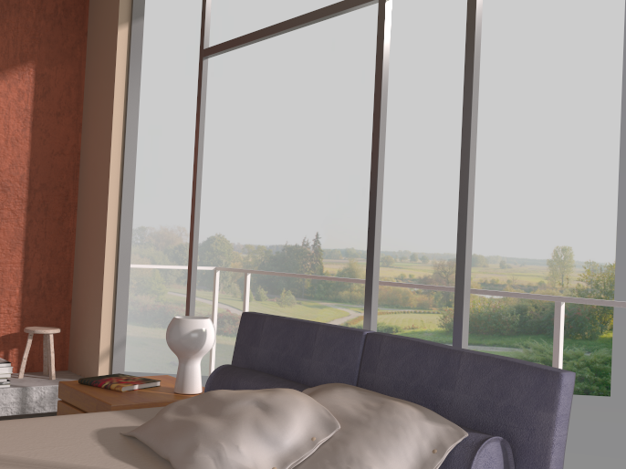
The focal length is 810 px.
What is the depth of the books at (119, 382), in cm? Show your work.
Edges: (78, 382), (160, 382)
True span ≈ 38.1 cm
Apparent span = 160 - 78 = 82 px
Depth = focal length * true span / apparent span = 810 * 38.1 / 82 = 376.4 cm
